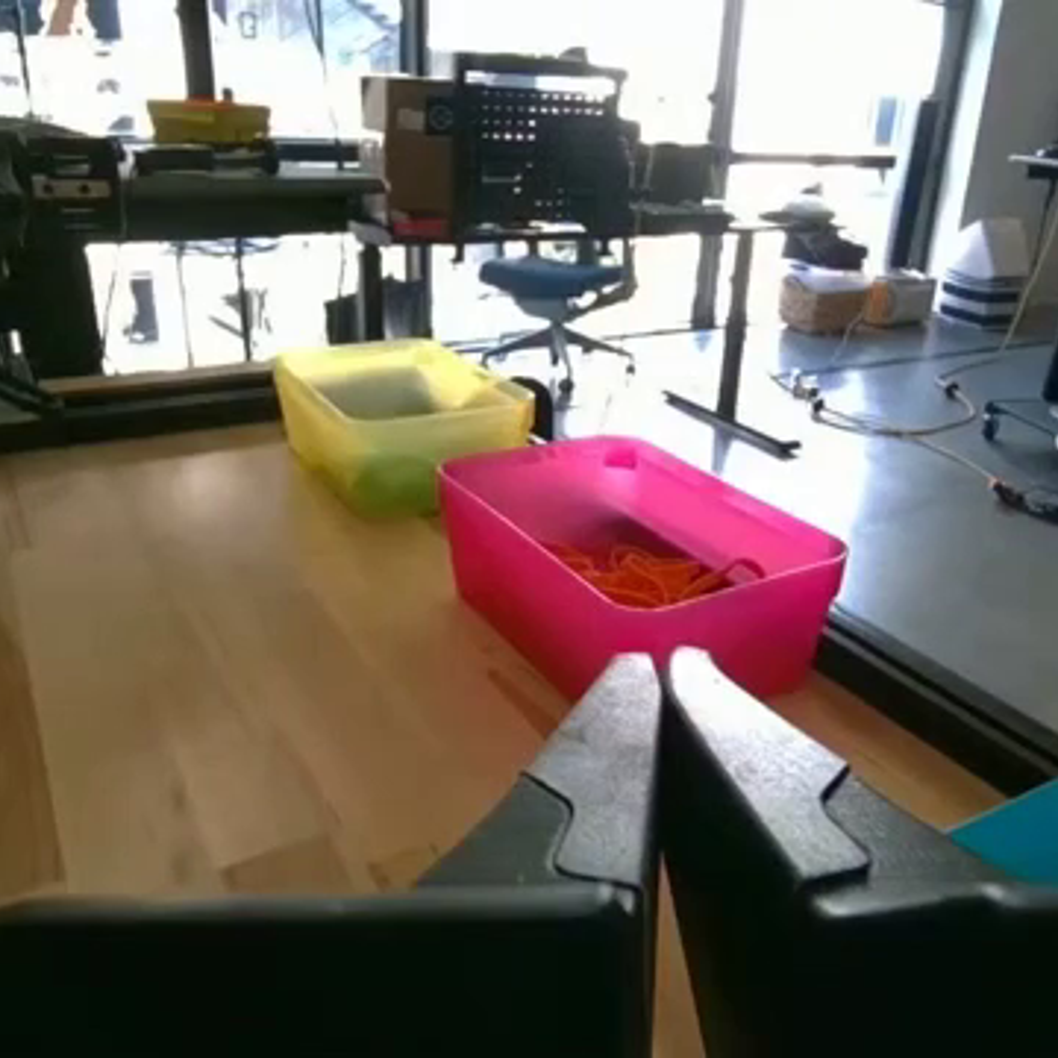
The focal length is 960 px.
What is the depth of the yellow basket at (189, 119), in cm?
138.9
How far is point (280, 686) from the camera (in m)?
0.421
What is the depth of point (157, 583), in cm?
49.9
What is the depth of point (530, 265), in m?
3.619
